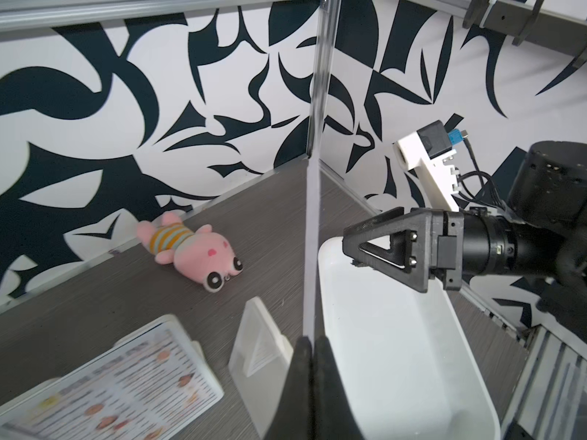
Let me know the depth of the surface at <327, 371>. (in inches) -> 3.0 in
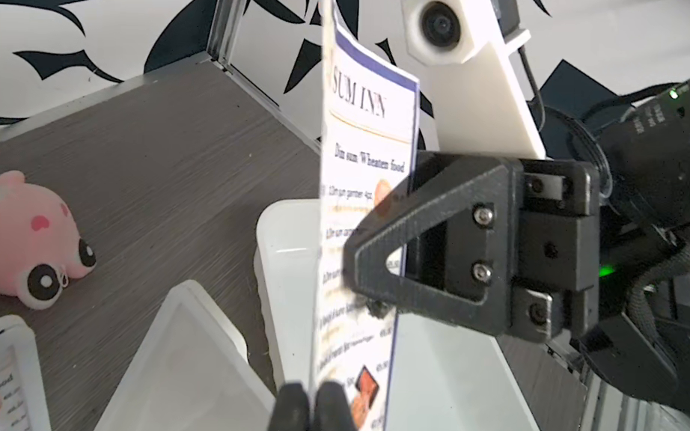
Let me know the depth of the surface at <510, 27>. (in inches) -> 8.4 in
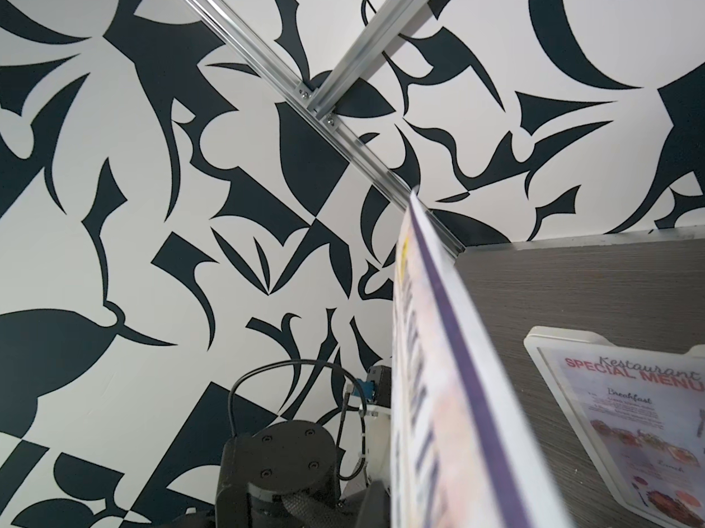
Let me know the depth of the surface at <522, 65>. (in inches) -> 16.9 in
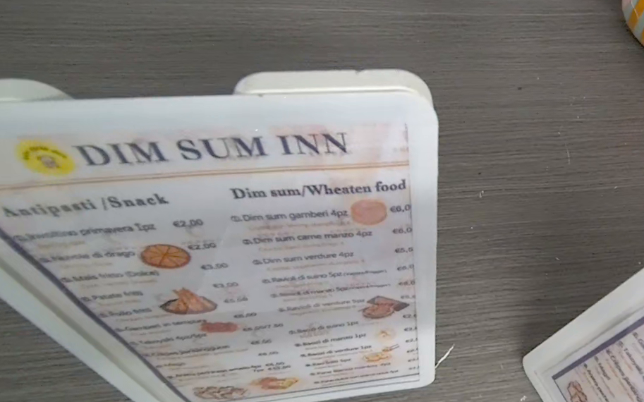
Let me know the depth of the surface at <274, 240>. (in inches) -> 7.8 in
